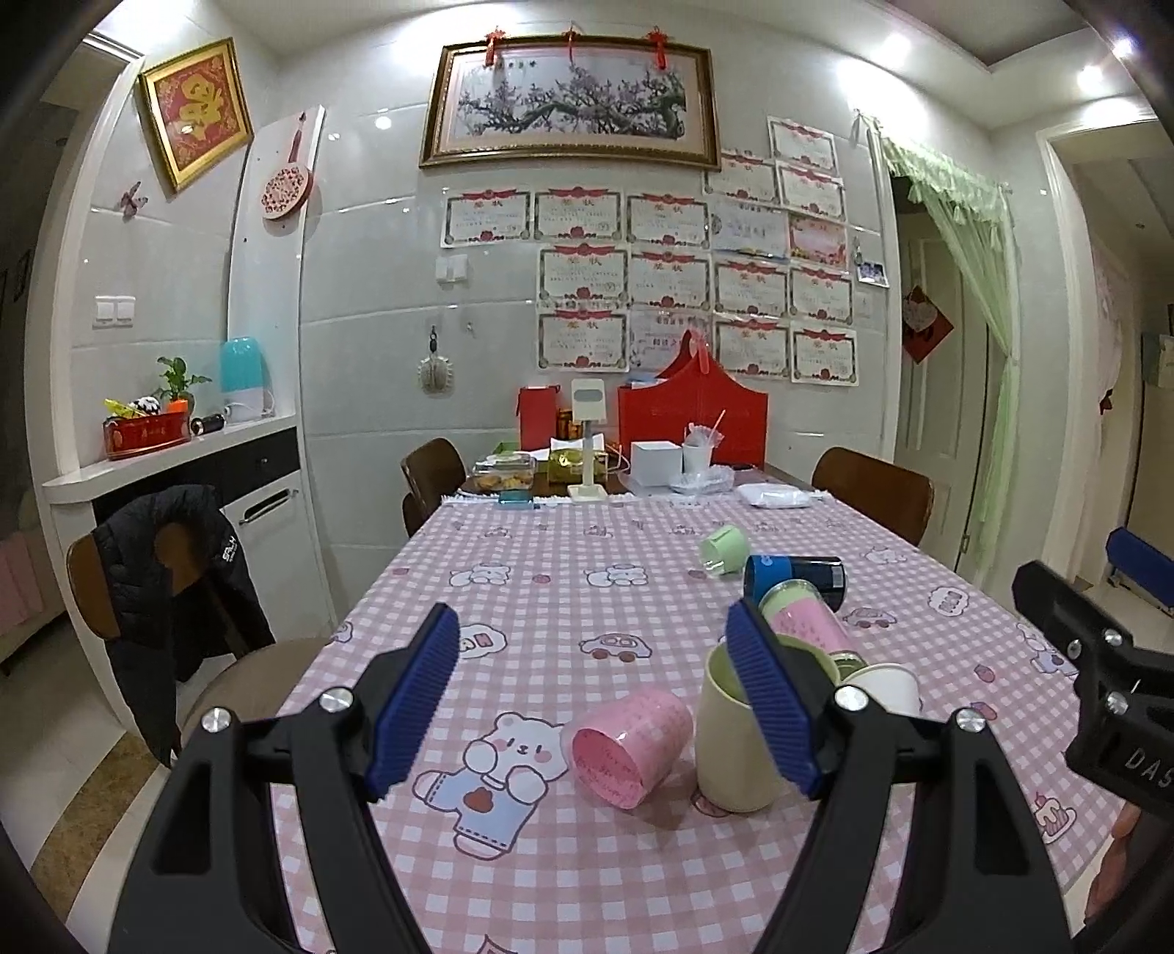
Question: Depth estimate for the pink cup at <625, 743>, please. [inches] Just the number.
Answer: 9.1

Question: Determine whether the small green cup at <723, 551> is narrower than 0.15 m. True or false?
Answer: true

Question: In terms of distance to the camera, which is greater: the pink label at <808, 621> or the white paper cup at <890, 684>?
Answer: pink label

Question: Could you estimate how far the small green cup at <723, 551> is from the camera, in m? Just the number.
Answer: 0.547

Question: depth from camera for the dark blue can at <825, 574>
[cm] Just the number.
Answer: 43.6

